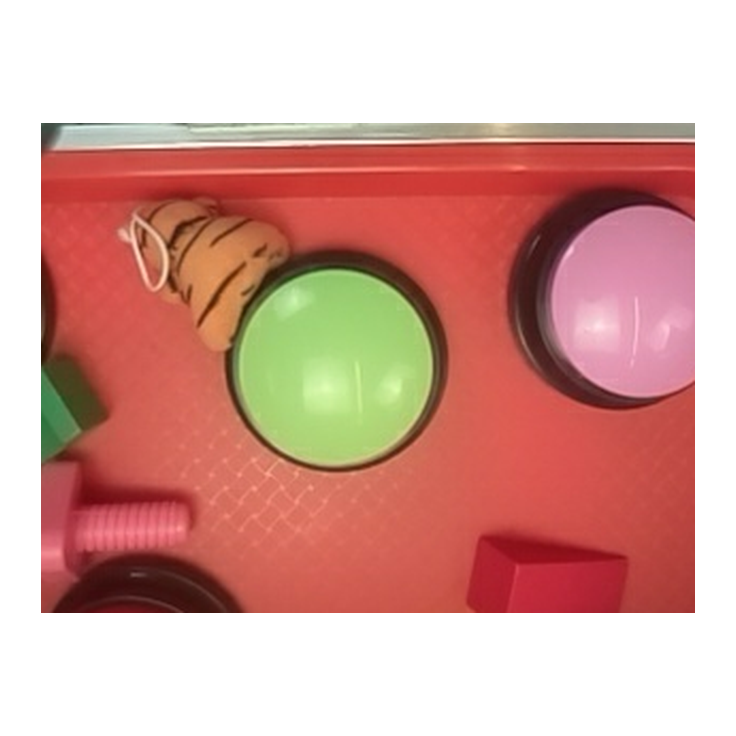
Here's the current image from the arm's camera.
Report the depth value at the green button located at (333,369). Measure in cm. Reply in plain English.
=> The distance between the lens and the green button located at (333,369) is 25.9cm.
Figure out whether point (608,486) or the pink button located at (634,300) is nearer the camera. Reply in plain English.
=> For the pink button located at (634,300) versus point (608,486), closer to the camera is the pink button located at (634,300).
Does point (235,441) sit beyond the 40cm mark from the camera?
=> no
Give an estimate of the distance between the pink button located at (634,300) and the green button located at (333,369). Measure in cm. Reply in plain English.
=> The straight-line distance between the pink button located at (634,300) and the green button located at (333,369) is 11.3cm.
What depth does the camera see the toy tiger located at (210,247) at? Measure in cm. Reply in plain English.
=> The distance from the camera to the toy tiger located at (210,247) is 25.1cm.
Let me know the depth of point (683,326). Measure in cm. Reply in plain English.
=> In this image, the depth of point (683,326) is roughly 26.1cm.
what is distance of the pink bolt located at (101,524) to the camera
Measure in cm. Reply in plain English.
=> The camera's distance to the pink bolt located at (101,524) comes out to 27.3cm.
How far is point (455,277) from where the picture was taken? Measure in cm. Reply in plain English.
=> The range from the camera to point (455,277) is 29.2cm.
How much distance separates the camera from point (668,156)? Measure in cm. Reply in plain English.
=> Point (668,156) has a depth from the camera of 28.2cm.
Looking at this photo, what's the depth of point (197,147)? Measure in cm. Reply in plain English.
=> The distance from the camera to point (197,147) is 27.4cm.
